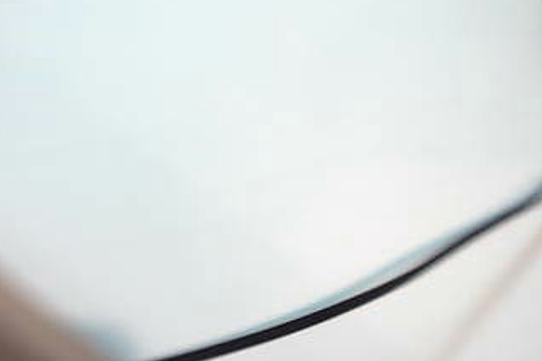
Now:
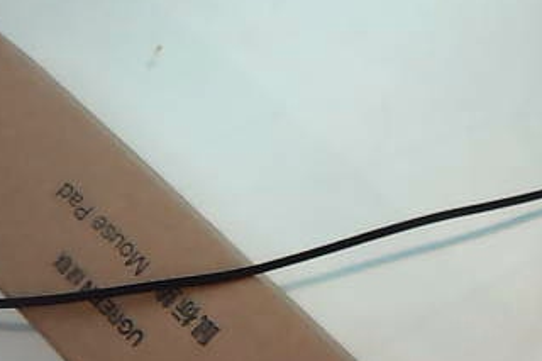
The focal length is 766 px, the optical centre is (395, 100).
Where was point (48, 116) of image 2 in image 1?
out of view
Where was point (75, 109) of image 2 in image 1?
out of view
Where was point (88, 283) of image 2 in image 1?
out of view
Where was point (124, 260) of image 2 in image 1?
out of view
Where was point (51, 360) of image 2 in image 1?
out of view
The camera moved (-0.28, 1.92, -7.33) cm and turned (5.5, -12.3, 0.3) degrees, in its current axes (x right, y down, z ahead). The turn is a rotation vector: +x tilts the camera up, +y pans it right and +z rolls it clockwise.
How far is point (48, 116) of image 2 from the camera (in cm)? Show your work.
Match in image 1: out of view, so can't triangulate
Depth by eye ~ 31.2 cm
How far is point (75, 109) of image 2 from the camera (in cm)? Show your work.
Match in image 1: out of view, so can't triangulate
Depth by eye ~ 31.4 cm
